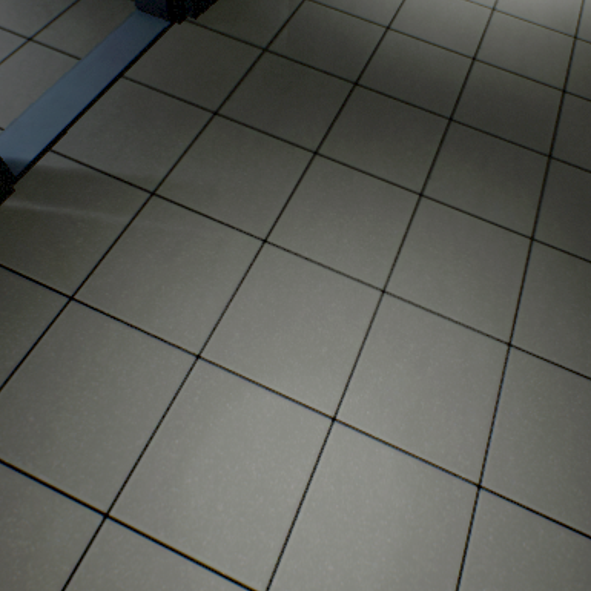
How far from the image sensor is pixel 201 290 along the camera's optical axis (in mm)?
1844

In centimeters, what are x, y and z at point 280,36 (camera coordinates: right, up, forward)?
(-8, 137, 241)

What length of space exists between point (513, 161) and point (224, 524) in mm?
1853

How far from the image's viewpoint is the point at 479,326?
1.83 meters

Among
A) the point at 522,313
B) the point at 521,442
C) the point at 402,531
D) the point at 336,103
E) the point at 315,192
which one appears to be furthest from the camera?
the point at 336,103

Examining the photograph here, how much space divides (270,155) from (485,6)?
173 centimetres

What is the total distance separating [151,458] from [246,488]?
30 centimetres

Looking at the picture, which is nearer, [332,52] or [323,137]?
[323,137]

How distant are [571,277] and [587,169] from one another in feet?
2.02

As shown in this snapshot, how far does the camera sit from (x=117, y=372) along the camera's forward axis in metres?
1.72

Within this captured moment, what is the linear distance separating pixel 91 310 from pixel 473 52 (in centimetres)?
225

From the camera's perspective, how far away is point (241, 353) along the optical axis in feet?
5.78

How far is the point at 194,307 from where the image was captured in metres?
1.82

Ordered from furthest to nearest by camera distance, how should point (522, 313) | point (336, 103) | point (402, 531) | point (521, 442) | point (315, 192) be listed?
1. point (336, 103)
2. point (315, 192)
3. point (522, 313)
4. point (521, 442)
5. point (402, 531)

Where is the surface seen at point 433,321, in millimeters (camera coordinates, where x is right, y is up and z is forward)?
(521, -87, 1832)

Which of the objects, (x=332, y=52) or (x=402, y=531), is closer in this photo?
(x=402, y=531)

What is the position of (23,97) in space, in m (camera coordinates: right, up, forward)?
(-1.20, 0.89, 2.17)

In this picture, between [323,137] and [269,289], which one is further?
[323,137]

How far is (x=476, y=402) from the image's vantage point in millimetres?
1723

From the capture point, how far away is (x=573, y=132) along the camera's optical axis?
2.24 m

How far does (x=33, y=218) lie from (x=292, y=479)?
1345 millimetres

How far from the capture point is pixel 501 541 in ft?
5.15

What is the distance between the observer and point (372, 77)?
2326mm
